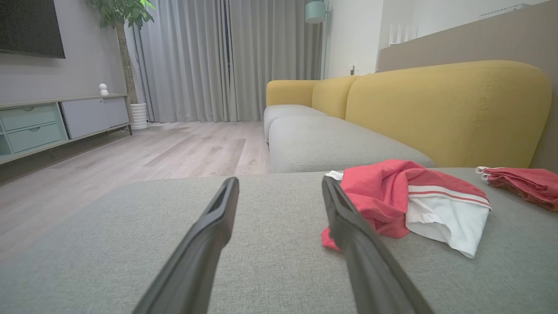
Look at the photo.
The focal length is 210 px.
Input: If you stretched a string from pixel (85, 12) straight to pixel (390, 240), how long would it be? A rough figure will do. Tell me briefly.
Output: The vector from pixel (85, 12) to pixel (390, 240) has a length of 3.6m.
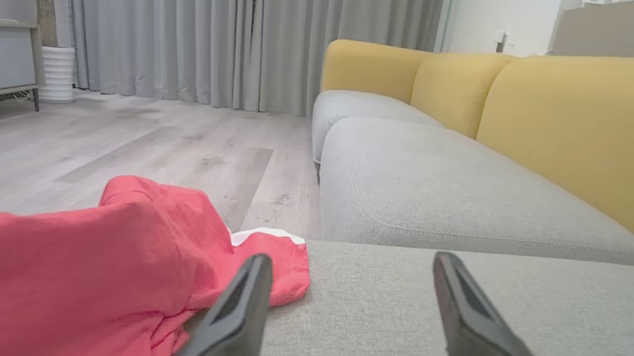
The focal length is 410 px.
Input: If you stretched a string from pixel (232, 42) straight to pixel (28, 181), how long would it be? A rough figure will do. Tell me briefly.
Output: The vector from pixel (232, 42) to pixel (28, 181) has a length of 2.4m.
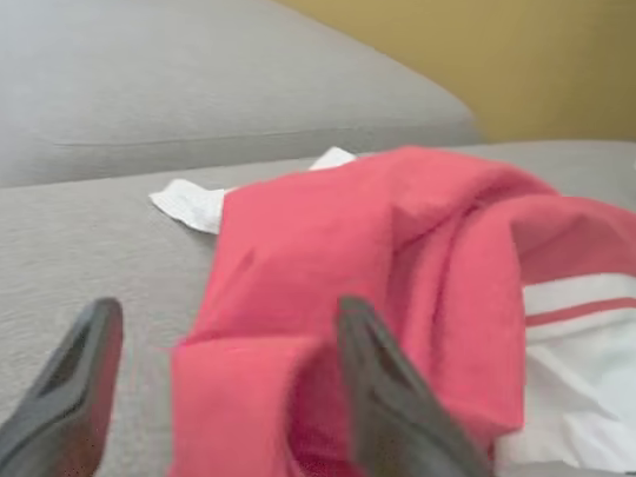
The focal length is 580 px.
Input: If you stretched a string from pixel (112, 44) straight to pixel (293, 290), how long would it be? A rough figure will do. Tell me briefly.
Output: The vector from pixel (112, 44) to pixel (293, 290) has a length of 0.6m.
